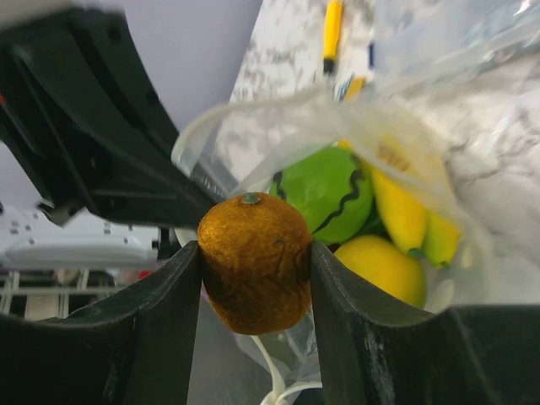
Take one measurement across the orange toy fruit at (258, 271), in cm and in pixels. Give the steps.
True size ≈ 5.6 cm
Endpoints: (249, 194), (266, 333)
Size in the image = √((266 - 249)² + (333 - 194)²) = 140 px
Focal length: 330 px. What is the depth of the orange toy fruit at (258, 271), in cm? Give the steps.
Depth = focal length × true size / size in the image = 330 × 5.6 / 140 = 13.2 cm
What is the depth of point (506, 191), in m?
0.251
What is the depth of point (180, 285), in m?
0.098
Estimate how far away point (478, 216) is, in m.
0.266
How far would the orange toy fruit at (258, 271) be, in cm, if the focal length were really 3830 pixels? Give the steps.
Depth = focal length × true size / size in the image = 3830 × 5.6 / 140 = 153.2 cm
